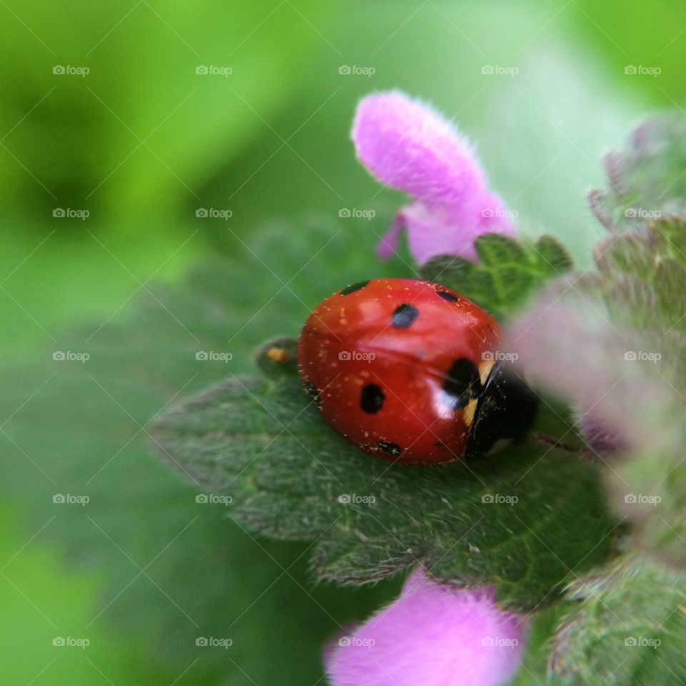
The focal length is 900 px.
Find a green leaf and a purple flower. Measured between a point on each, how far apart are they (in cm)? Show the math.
Green leaf: at (389, 495), depth ≈ 2.6 cm
Purple flower: at (426, 176), depth ≈ 2.9 cm
Offset in the image plane ≈ 1.0 cm
Depth offset = 2.9 - 2.6 = 0.3 cm
Straight-line distance = √(offset in the image plane² + depth offset²) = √(1.0² + 0.3²) = 1.0 cm
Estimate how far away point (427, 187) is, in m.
0.029
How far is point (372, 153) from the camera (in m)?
0.029
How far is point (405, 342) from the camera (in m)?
0.028
